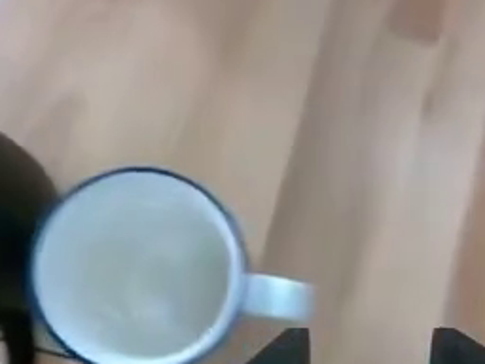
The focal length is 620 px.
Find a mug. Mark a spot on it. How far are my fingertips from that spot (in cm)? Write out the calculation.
Where the fingertips would meet: at (379, 357), depth ≈ 11.0 cm
Mug: at (163, 273), depth ≈ 29.6 cm
Ahead = object depth - fingertip depth = 29.6 - 11.0 = 18.6 cm
Right of the fingertips ≈ -8.7 cm
Down from the fingertips ≈ -0.8 cm
Distance = √(ahead² + right² + down²) = √(18.6² + (-8.7)² + (-0.8)²) = 20.5 cm
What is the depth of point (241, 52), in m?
0.369
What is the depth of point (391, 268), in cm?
40.1
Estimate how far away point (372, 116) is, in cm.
41.5
